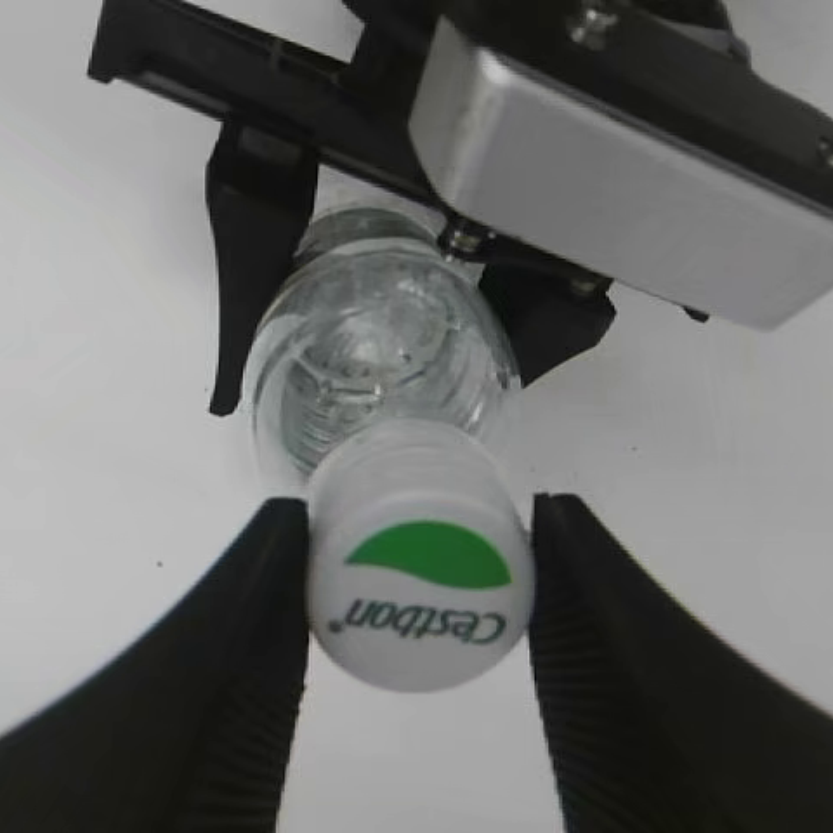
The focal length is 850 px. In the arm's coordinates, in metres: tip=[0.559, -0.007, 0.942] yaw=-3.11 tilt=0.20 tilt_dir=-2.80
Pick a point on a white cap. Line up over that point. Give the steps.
White cap: pixel (420, 575)
Spot straight below the gripper: (423, 563)
Gap right in the picture ≈ -0.003 m
Gap up in the picture ≈ 0.006 m
Picture right, in the arm's axes = (cos(yaw), sin(yaw)) = (cos(-3.11), sin(-3.11)) = (-1.000, -0.032)
Picture up, in the arm's axes = (-sin(yaw), cos(yaw)) = (0.032, -1.000)
Move = gap right · picture right + gap up · picture up = -0.003 · (-1.000, -0.032) + 0.006 · (0.032, -1.000) = (0.003, -0.006) m
Target = tip + move = (0.559, -0.007) + (0.003, -0.006) = (0.562, -0.013) m
Distance to move = √(0.003² + (-0.006)²) = 0.007 m
Already lined up (within 0.02 m)? 0.007 < 0.02, so yes
